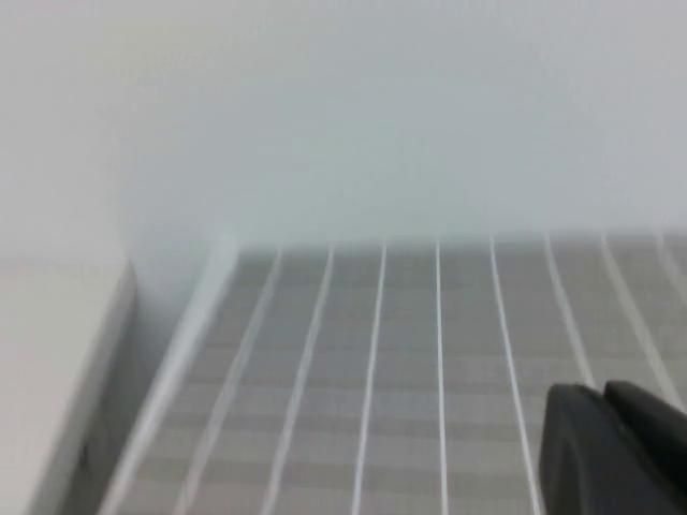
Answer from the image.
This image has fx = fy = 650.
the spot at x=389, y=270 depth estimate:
57 centimetres.
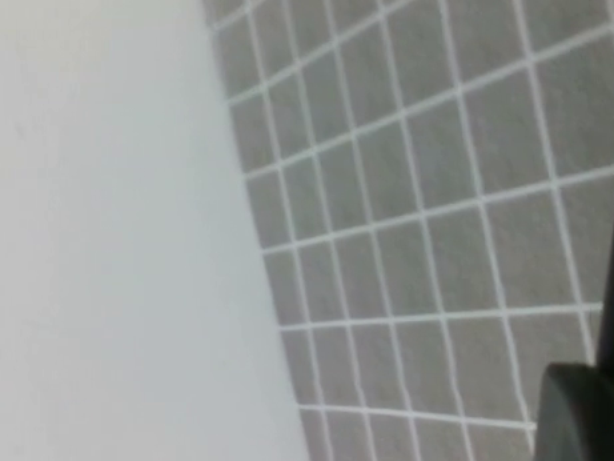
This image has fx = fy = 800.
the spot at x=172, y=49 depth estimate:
46 centimetres.
